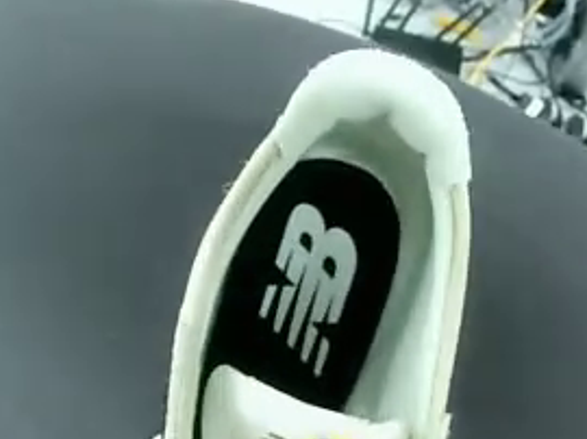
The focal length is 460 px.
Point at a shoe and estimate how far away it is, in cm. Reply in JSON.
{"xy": [318, 322], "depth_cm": 16.8}
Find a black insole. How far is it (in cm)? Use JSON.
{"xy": [309, 279], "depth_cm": 16.6}
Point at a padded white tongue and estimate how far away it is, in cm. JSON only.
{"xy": [251, 420], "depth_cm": 11.9}
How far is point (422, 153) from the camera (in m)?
0.113
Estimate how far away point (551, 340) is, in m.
0.211
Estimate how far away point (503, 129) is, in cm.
22.1
